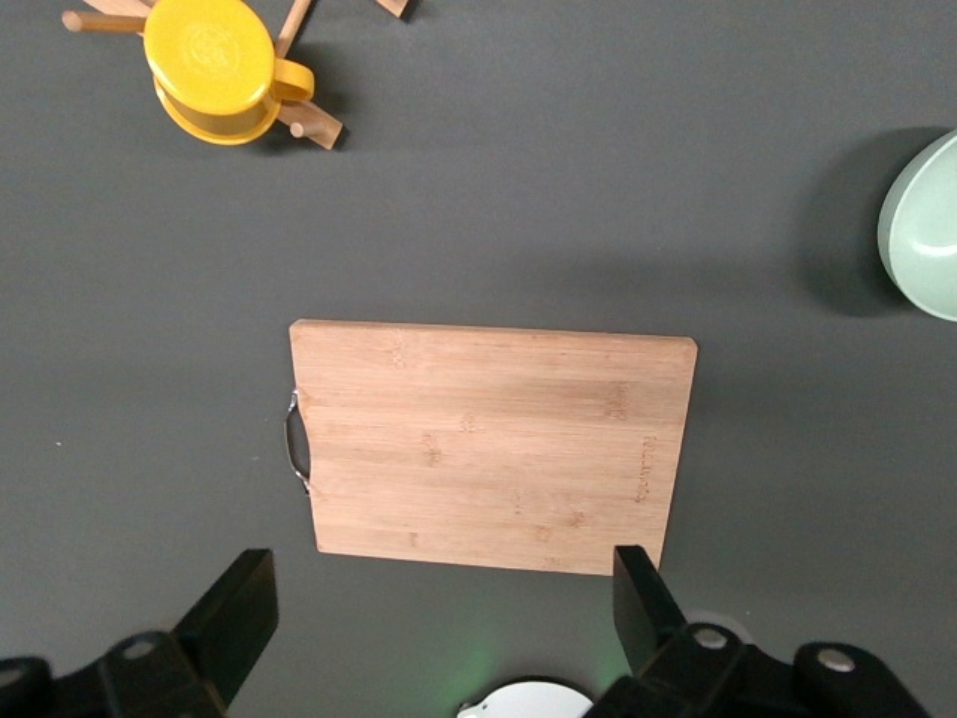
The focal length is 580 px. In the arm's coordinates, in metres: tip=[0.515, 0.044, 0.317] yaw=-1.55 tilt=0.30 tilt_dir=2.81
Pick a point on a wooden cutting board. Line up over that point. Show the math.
Wooden cutting board: pixel (476, 448)
Where the gripper would land: (511, 296)
Gap right in the image ≈ -0.031 m
Gap up in the image ≈ -0.132 m
Image right, in the arm's axes = (cos(yaw), sin(yaw)) = (cos(-1.55), sin(-1.55)) = (0.021, -1.000)
Image up, in the arm's axes = (-sin(yaw), cos(yaw)) = (1.000, 0.021)
Move = gap right · image right + gap up · image up = -0.031 · (0.021, -1.000) + (-0.132) · (1.000, 0.021) = (-0.133, 0.028) m
Target = tip + move = (0.515, 0.044) + (-0.133, 0.028) = (0.382, 0.072) m
Distance to move = √((-0.133)² + 0.028²) = 0.136 m
Lined up already (within 0.02 m)? 0.136 ≥ 0.02, so no
